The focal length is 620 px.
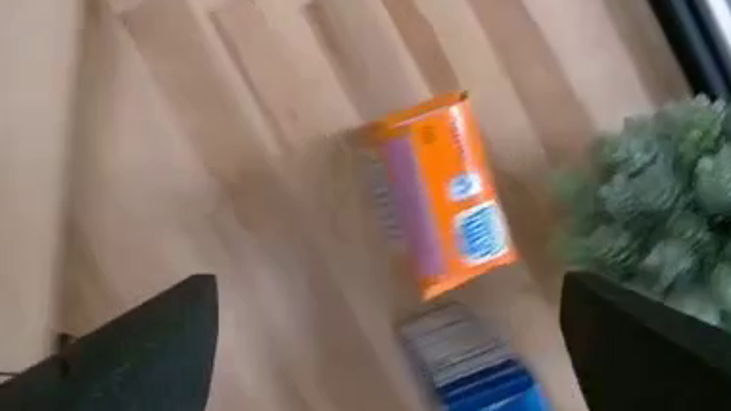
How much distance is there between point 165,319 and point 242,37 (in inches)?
11.42

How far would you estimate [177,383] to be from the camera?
0.084m

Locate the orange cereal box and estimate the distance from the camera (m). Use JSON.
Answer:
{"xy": [432, 198], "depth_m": 0.240}

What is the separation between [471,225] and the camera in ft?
0.798

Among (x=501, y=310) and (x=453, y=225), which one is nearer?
(x=453, y=225)

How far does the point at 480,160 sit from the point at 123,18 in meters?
0.220

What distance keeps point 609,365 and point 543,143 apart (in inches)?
11.79

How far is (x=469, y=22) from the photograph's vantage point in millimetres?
364

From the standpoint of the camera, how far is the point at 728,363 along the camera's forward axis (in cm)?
7.3

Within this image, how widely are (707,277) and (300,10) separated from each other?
243 mm

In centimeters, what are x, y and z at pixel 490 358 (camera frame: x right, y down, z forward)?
(5.6, 6.8, 28.4)

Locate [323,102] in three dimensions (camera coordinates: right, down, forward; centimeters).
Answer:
(-2.5, -5.9, 35.7)

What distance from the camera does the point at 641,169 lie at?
28.2cm

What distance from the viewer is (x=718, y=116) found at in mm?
282

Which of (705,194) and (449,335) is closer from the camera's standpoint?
(705,194)

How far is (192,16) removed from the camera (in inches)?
13.48

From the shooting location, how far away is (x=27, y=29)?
289 mm

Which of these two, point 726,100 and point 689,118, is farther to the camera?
point 726,100
